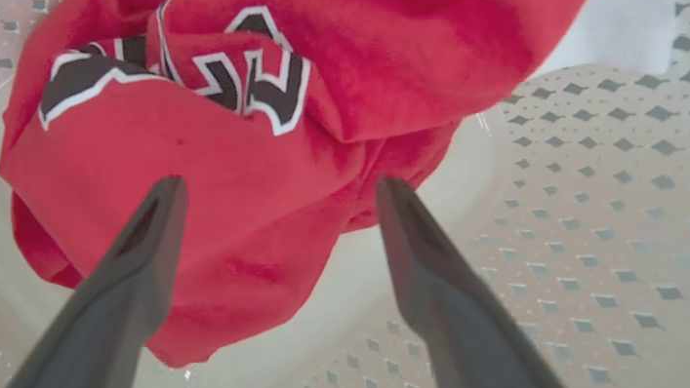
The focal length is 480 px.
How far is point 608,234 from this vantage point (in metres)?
0.176

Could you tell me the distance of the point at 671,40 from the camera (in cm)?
13.8

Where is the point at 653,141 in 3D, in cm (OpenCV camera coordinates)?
(9.7, -1.7, 15.9)

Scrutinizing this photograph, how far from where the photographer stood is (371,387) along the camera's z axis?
197 mm

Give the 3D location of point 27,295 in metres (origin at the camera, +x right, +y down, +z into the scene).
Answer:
(-0.135, 0.045, 0.197)

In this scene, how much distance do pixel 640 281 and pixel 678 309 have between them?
0.013 meters

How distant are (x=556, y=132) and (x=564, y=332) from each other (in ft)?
0.233

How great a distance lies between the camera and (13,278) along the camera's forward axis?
0.635 ft

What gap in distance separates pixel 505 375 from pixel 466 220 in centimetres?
16.9

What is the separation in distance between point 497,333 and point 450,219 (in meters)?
0.170

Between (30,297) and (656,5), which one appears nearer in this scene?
(656,5)

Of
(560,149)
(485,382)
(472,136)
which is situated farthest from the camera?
(472,136)

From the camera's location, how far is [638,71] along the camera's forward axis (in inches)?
5.96

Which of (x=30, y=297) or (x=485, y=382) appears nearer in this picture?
(x=485, y=382)

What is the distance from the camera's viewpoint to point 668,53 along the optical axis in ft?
0.463

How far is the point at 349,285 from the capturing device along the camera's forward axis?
230mm

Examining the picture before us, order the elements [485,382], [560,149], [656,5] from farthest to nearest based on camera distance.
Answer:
[560,149], [656,5], [485,382]

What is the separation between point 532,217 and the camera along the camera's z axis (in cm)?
20.2

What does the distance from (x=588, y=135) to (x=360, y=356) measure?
12.4 centimetres

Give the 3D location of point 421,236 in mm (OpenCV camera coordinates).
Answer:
(13, 7, 85)

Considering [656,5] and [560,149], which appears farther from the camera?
[560,149]

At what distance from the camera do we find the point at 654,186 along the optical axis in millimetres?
163
